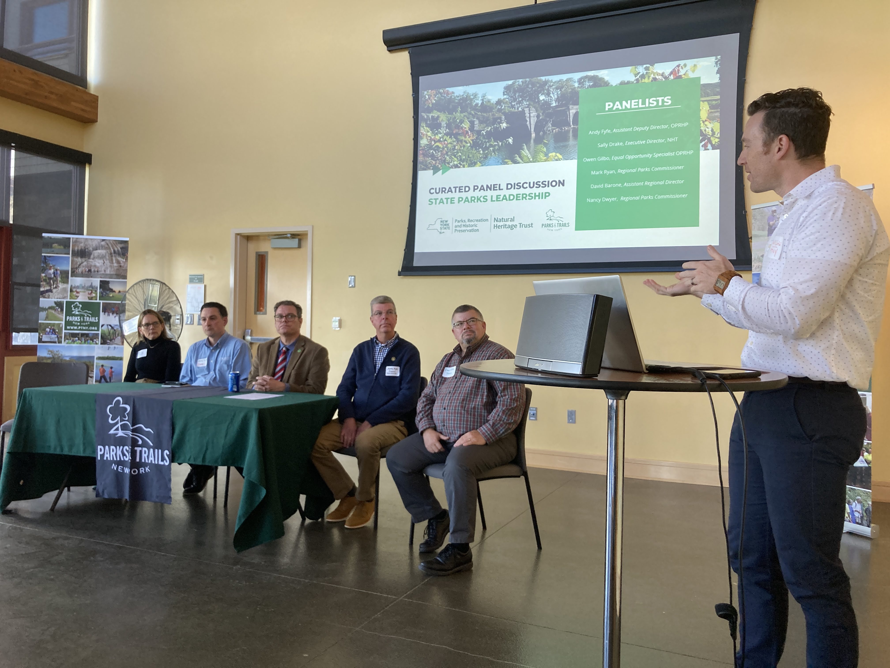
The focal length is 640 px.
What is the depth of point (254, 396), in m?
3.22
